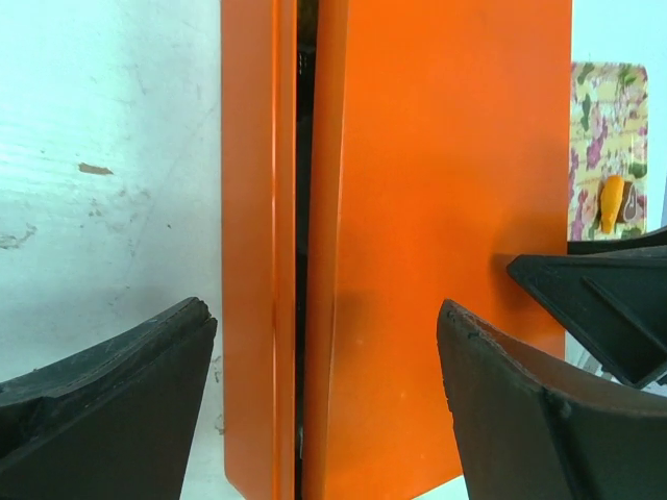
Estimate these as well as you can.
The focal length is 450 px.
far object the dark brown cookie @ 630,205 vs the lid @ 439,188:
dark brown cookie
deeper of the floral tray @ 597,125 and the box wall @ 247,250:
floral tray
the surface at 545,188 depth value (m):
0.269
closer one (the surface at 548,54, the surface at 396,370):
surface at 396,370
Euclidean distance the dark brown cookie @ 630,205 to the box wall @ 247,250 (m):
0.500
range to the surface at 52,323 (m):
0.180
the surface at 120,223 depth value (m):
0.193
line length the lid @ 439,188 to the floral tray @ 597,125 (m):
0.353
